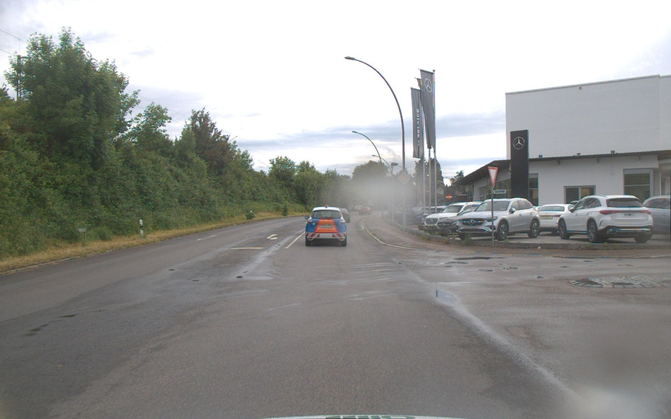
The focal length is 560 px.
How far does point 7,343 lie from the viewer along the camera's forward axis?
661cm

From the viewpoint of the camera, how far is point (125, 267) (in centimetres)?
1583

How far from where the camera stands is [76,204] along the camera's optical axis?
86.2 ft

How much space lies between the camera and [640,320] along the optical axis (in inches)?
306

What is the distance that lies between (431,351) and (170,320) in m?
3.66

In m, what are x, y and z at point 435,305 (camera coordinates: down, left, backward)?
(1.55, -1.55, -9.26)

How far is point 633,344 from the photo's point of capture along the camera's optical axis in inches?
258

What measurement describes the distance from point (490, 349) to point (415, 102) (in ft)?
107

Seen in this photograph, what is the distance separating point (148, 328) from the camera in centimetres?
723

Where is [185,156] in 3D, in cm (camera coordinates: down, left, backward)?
(-396, 1316, -4772)

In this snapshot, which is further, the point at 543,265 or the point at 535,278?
the point at 543,265

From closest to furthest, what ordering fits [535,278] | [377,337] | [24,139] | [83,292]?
[377,337], [83,292], [535,278], [24,139]

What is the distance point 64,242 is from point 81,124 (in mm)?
6684

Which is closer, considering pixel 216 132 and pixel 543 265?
pixel 543 265

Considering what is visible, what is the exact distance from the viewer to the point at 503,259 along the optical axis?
56.3 feet

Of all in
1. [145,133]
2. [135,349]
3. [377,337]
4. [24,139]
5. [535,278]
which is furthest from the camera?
[145,133]

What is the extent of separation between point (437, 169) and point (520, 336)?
2667 cm

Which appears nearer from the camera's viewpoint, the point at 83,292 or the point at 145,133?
the point at 83,292

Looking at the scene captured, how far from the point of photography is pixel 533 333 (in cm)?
703

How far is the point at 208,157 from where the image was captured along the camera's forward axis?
180ft

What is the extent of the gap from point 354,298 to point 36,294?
6.10 meters

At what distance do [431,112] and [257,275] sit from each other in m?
21.6

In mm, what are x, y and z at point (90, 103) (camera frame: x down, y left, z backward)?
(-4901, 12570, -28303)
